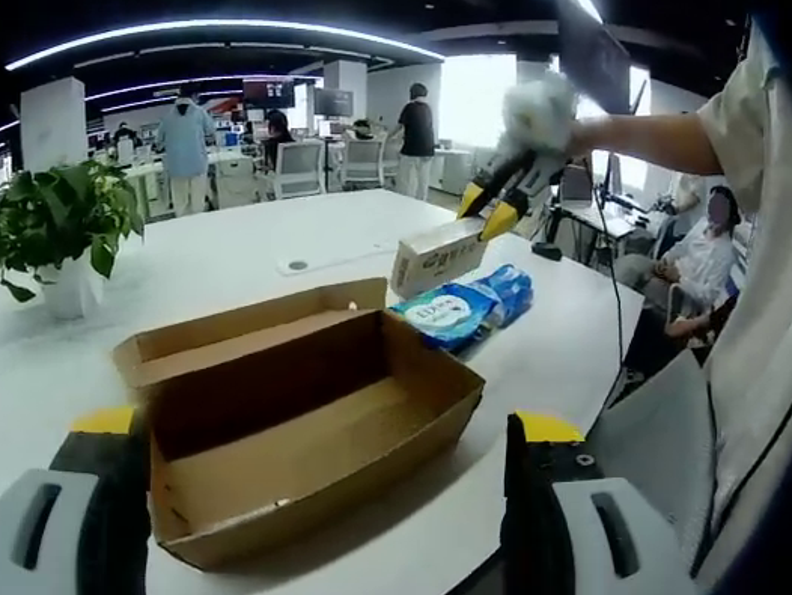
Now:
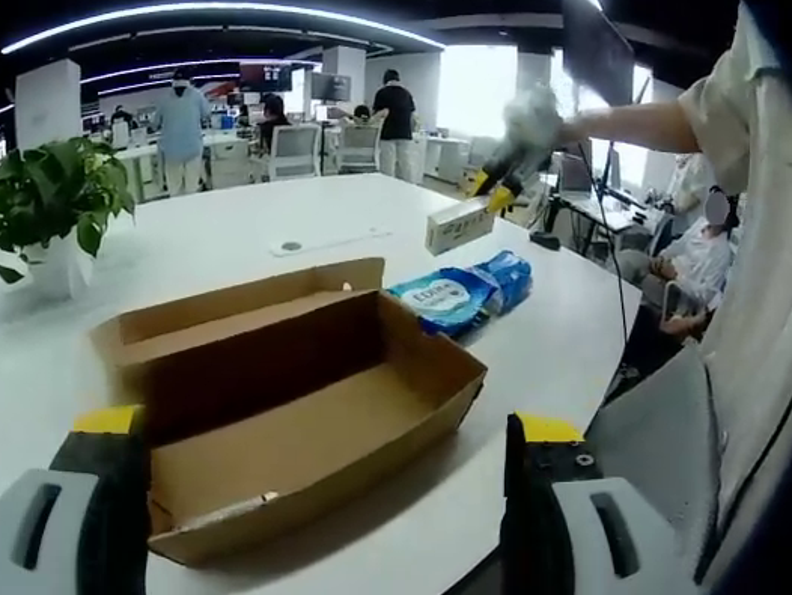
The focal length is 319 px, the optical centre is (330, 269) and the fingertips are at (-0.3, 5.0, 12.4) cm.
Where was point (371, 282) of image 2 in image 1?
[375, 301]
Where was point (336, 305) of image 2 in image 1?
[342, 324]
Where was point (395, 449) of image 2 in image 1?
[400, 456]
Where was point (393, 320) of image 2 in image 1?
[397, 336]
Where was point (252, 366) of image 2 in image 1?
[263, 383]
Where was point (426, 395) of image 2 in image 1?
[429, 406]
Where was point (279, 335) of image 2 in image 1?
[288, 353]
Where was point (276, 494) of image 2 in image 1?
[288, 500]
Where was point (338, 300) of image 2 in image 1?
[344, 319]
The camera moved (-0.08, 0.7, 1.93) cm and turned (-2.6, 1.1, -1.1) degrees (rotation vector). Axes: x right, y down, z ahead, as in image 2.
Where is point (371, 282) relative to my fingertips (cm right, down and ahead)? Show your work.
Match in image 1: (375, 301)
Lens distortion: small
With the camera's turn undone = (375, 301) rotated by (2.6, -1.1, 1.1) degrees = (368, 287)
Shift in y = 287 − 282 = 5 px, too small to triangulate
Depth ≈ 37.0 cm
Right of the camera = (x − centre x) × depth ÷ focal length = (371 − 330) × 37.0 ÷ 319 = 4.8 cm
Down from the camera = (y − centre y) × depth ÷ focal length = (282 − 269) × 37.0 ÷ 319 = 1.5 cm
Offset = (right, down, depth) − fingertips = (4.8, 1.5, 37.0) − (-0.3, 5.0, 12.4) = (5.1, -3.5, 24.6) cm
Between the fingers? no
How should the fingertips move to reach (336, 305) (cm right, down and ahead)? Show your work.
Match in image 1: (342, 324)
Lens distortion: small
With the camera's turn undone = (342, 324) rotated by (2.6, -1.1, 1.1) degrees = (335, 309)
Shift in y = 309 − 305 = 4 px, too small to triangulate
Depth ≈ 32.3 cm
Right of the camera = (x − centre x) × depth ÷ focal length = (336 − 330) × 32.3 ÷ 319 = 0.6 cm
Down from the camera = (y − centre y) × depth ÷ focal length = (305 − 269) × 32.3 ÷ 319 = 3.6 cm
Offset = (right, down, depth) − fingertips = (0.6, 3.6, 32.3) − (-0.3, 5.0, 12.4) = (0.9, -1.4, 19.9) cm
Between the fingers? no
